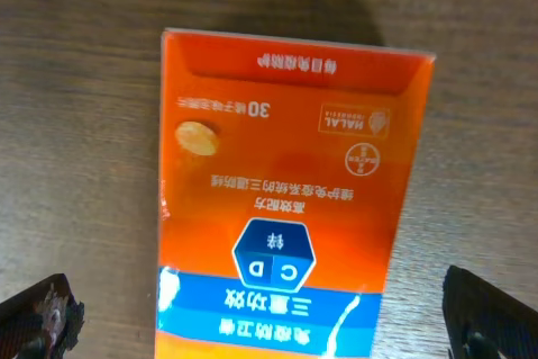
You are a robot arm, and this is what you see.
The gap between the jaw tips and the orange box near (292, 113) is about 4.9 centimetres.
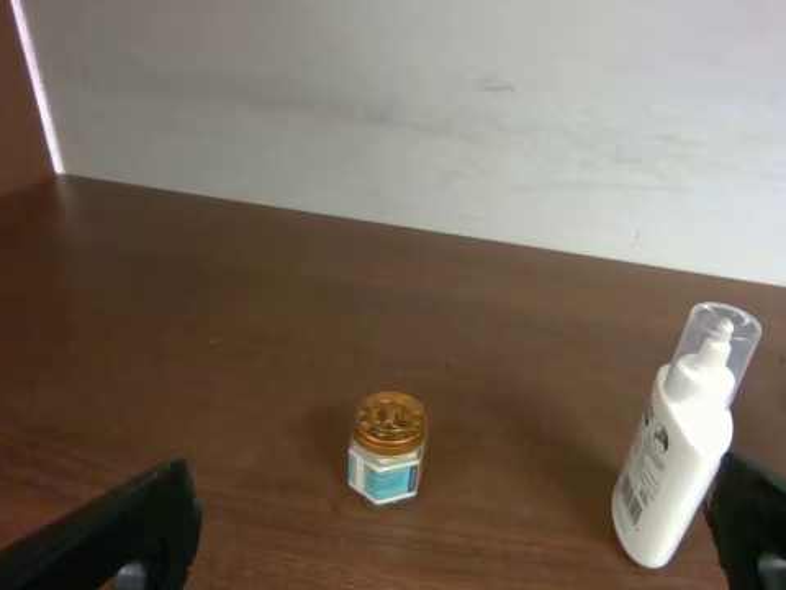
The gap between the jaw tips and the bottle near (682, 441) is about 17.0 centimetres.
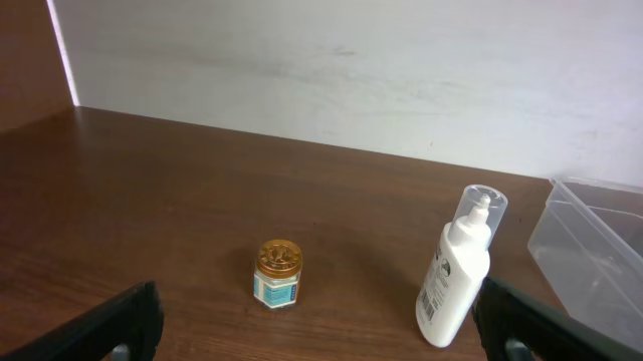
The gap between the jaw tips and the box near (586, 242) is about 35.0 centimetres.
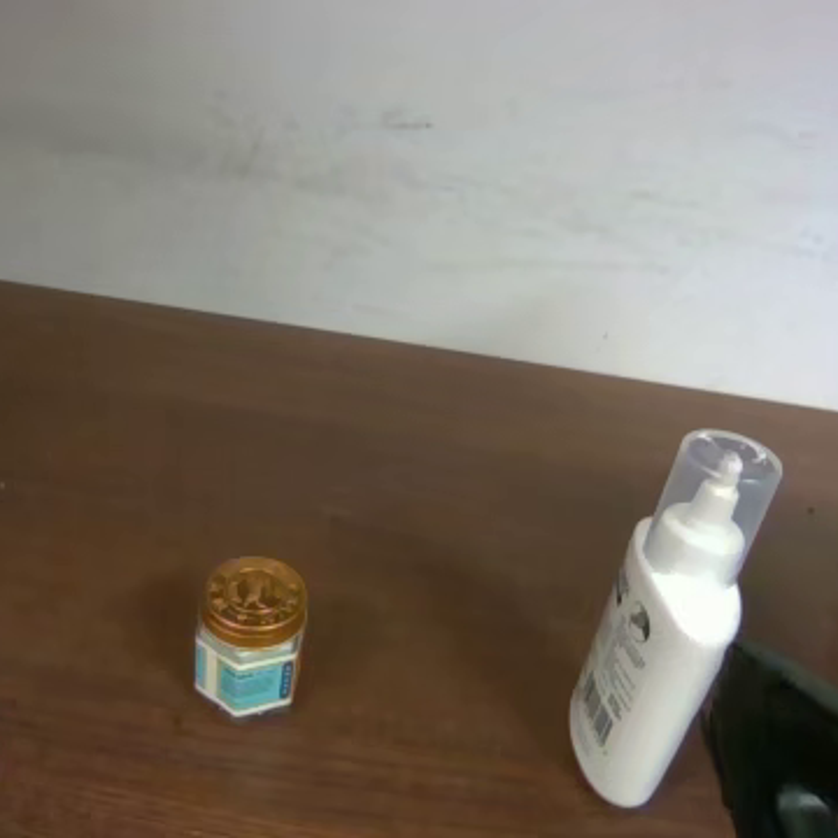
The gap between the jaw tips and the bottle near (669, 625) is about 17.0 centimetres.
